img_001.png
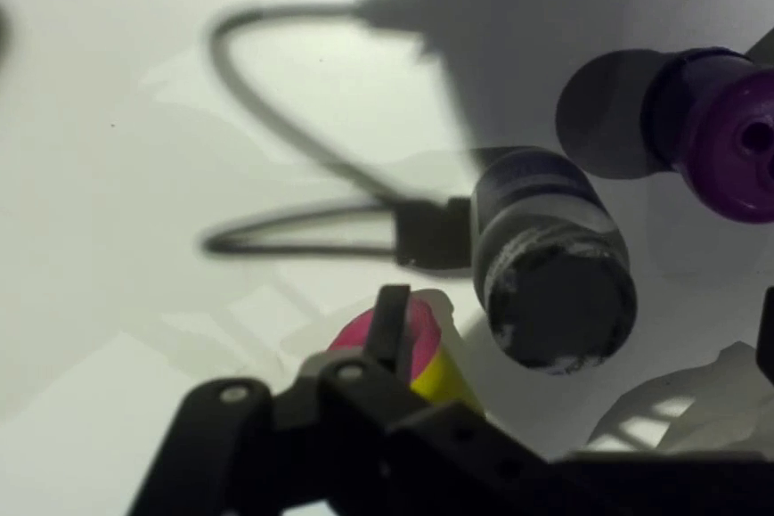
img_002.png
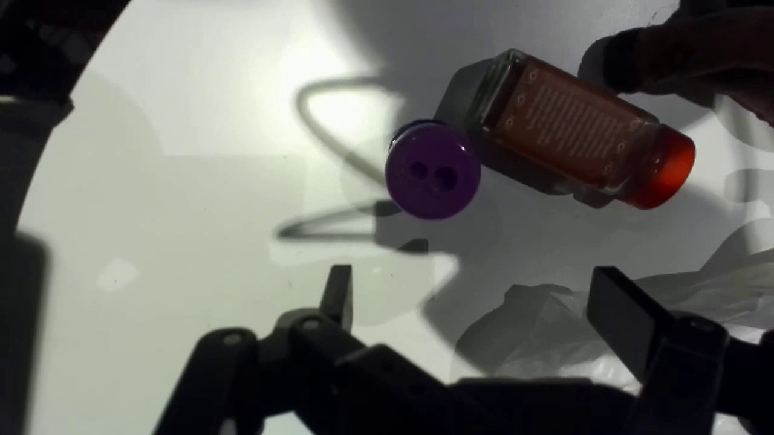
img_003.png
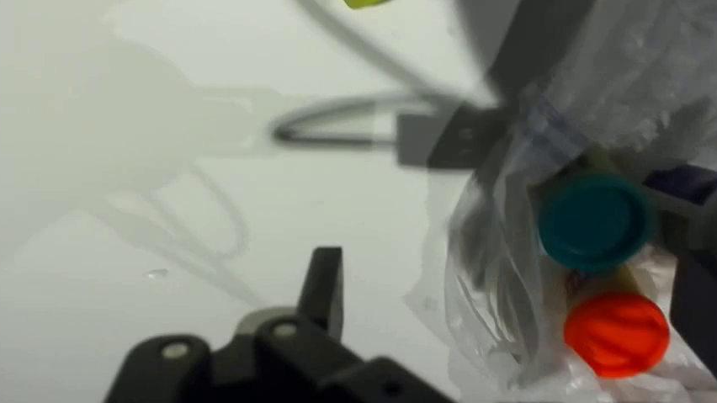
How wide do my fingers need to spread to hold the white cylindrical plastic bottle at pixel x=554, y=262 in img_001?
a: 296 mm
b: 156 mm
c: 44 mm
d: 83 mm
c: 44 mm
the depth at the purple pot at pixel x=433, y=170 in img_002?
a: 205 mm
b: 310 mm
a: 205 mm
